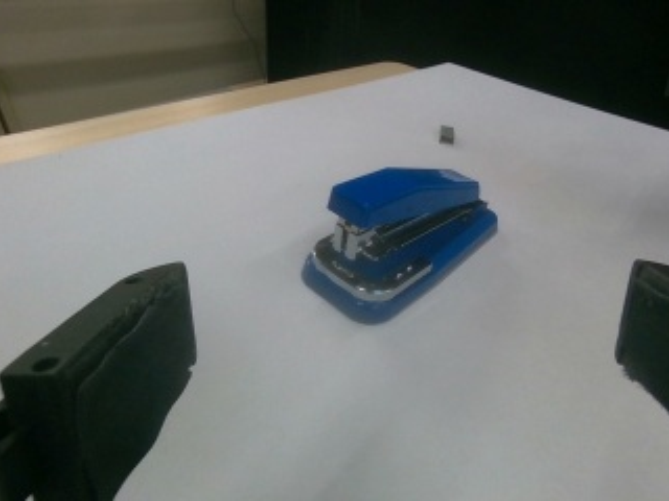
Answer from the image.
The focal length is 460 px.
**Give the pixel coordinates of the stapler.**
(400, 236)

